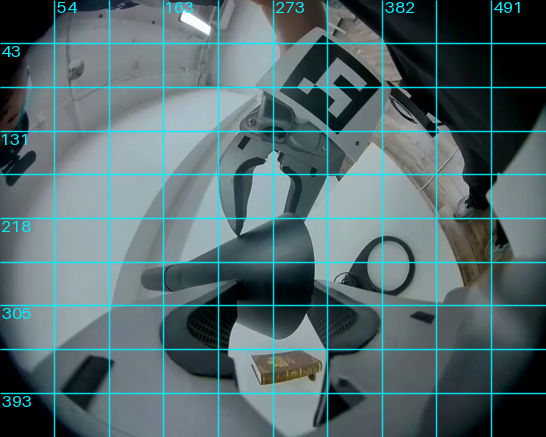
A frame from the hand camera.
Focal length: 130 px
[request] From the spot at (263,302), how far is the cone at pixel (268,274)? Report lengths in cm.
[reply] About 2.4 cm.
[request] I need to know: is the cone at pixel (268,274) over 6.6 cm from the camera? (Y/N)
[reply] Y
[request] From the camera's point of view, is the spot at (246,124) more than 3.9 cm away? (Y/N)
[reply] Y
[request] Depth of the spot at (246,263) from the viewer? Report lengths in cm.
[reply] Looks like 10.0 cm.
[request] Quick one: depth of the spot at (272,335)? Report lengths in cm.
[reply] Close to 9.6 cm.
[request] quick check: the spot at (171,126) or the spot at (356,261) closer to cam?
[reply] The spot at (356,261), by the look of it.
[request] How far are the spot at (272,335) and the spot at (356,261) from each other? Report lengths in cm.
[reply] Around 30.1 cm.
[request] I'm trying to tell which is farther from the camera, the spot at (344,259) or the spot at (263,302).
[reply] It's the spot at (344,259).
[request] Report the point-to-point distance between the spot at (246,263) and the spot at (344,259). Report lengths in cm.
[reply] Estimated: 34.3 cm.
